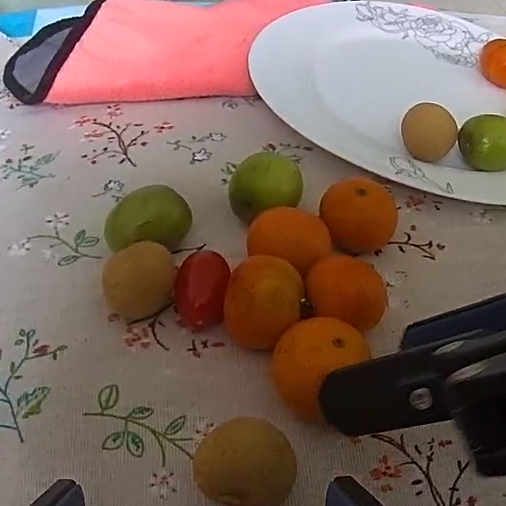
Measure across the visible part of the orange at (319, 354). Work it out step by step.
True span ≈ 3.1 cm
Edges: (285, 402), (343, 323)
Span in the image = √((343 − 285)² + (402 − 323)²) = 98 px
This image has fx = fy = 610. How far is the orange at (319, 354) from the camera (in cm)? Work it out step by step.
Depth = focal length × true span ÷ span in the image = 610 × 3.1 ÷ 98 = 19.3 cm
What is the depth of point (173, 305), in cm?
23.1
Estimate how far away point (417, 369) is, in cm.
13.9
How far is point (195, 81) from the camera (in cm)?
31.7
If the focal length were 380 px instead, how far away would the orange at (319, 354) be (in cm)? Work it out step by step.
Depth = focal length × true span ÷ span in the image = 380 × 3.1 ÷ 98 = 12.0 cm
